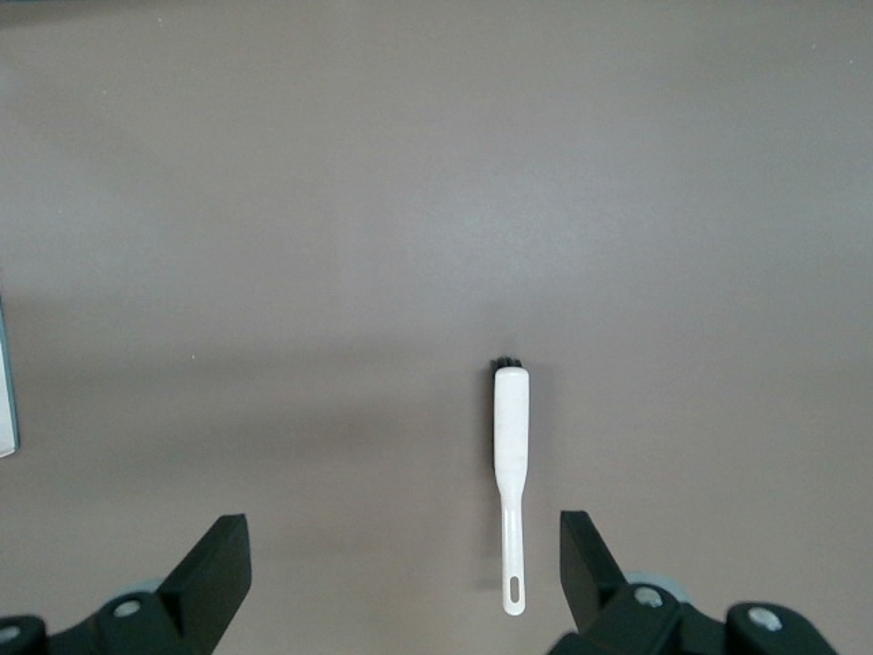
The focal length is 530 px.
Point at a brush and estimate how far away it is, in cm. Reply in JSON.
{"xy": [509, 466], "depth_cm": 60.6}
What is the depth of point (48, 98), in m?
0.601
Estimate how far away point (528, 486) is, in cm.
65.4
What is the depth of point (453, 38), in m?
0.598
